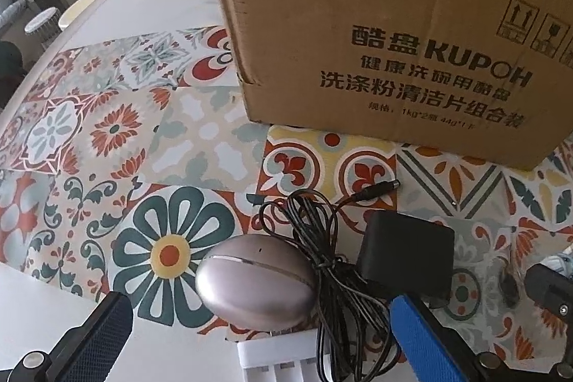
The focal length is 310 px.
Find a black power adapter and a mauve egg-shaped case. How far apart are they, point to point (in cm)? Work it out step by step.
Black power adapter: pixel (404, 261), depth ≈ 14.3 cm
Mauve egg-shaped case: pixel (257, 285), depth ≈ 14.7 cm
Difference in the image plane ≈ 7.4 cm
Depth difference = 14.7 − 14.3 = 0.4 cm
Straight-line distance = √(difference in the image plane² + depth difference²) = √(7.4² + 0.4²) = 7.4 cm
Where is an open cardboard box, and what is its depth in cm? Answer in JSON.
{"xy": [408, 26], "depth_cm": 11.7}
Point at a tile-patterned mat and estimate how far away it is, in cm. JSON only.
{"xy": [70, 134], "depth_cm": 25.6}
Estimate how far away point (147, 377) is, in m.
0.158
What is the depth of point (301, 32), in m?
0.139
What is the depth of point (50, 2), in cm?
114.6
